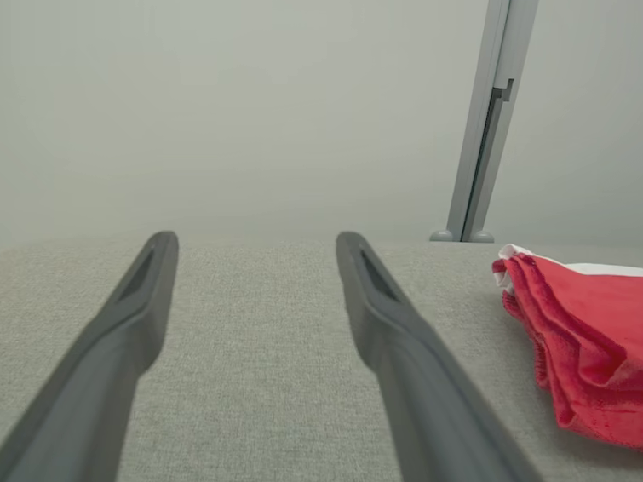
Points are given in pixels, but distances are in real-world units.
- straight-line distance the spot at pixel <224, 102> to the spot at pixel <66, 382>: 670 mm
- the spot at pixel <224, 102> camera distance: 669 mm
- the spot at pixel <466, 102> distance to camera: 681 mm
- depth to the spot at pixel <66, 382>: 61 mm
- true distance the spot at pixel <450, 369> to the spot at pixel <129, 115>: 737 mm
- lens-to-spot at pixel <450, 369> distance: 73 mm
